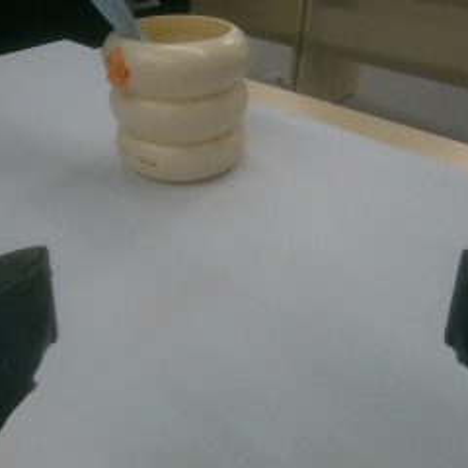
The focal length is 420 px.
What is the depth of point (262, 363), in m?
0.201
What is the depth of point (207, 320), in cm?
22.0
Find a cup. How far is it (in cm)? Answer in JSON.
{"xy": [176, 94], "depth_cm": 27.4}
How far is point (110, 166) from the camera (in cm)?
33.8
